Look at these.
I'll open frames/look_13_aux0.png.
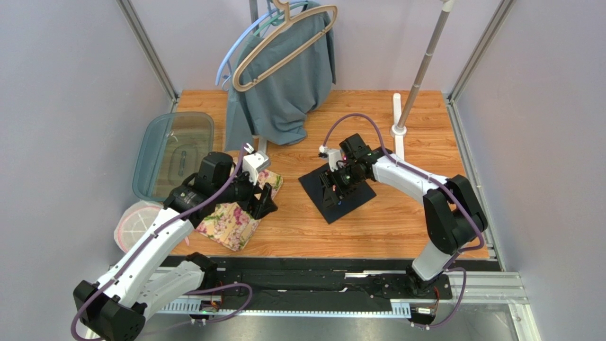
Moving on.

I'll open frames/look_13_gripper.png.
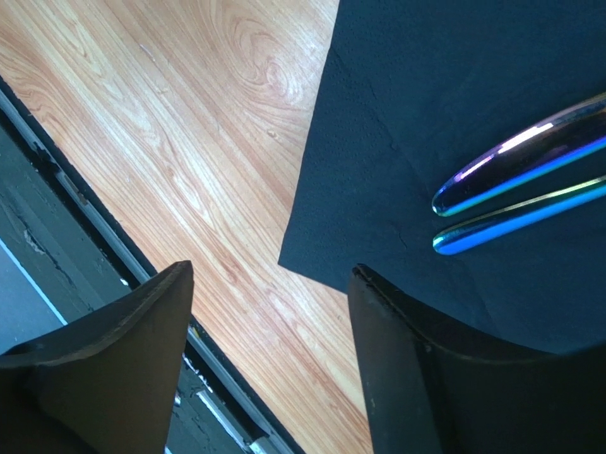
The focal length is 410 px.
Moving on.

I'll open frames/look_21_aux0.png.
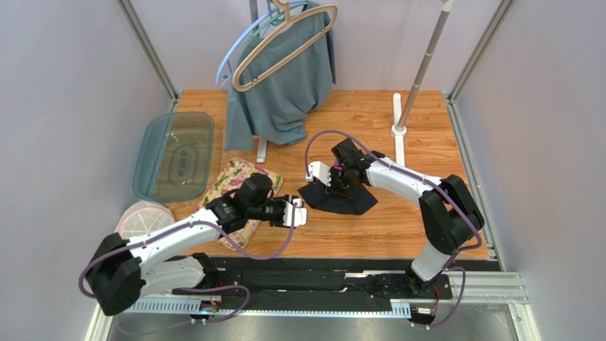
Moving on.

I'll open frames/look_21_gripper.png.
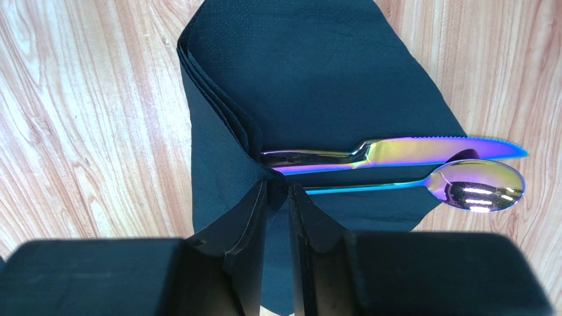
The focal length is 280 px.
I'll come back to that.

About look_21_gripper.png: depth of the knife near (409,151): 7 in
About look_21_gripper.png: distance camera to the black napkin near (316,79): 6 in
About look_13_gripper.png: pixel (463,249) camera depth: 7 in
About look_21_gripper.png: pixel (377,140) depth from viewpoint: 7 in
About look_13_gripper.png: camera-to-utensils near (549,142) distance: 6 in
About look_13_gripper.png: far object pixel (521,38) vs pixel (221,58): pixel (221,58)
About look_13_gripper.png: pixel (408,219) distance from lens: 7 in
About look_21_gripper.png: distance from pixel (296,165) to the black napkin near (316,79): 2 in
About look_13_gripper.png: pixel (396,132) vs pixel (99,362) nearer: pixel (99,362)
